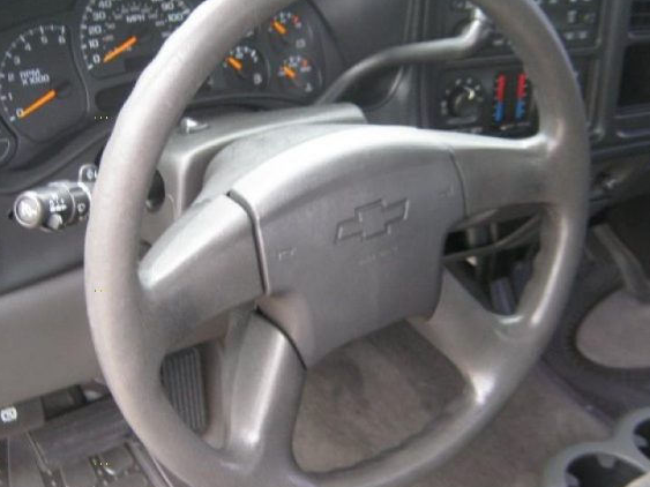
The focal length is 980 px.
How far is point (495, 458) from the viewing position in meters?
1.85

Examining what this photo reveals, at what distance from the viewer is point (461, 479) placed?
1.80m

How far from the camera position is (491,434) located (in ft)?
6.25

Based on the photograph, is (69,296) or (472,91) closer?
(69,296)

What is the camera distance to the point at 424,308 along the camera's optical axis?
1.07 meters

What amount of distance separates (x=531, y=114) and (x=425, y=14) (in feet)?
0.92

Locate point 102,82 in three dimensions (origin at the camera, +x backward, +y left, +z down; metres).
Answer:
(-1.18, 0.27, -0.19)

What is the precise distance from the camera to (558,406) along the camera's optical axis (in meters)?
1.96

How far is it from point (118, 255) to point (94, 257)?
0.02m

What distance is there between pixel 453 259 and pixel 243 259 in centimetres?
80

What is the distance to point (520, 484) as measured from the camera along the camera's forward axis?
1798 millimetres

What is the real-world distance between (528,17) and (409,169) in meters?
0.21

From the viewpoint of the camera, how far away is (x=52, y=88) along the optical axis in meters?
1.15

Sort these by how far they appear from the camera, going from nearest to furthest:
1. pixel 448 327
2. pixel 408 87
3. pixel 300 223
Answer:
pixel 300 223
pixel 448 327
pixel 408 87

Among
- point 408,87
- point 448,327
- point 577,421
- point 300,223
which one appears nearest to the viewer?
point 300,223

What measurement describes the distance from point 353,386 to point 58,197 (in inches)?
40.1

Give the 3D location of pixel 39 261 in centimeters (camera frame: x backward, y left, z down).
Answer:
(-117, 34, 2)

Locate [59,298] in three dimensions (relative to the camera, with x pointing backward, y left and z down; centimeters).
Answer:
(-121, 33, 7)

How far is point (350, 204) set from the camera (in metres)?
0.95

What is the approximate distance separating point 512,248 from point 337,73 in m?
0.71

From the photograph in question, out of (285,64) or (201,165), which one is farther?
(285,64)

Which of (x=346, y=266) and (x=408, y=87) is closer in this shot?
(x=346, y=266)

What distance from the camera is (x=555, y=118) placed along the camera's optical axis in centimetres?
111
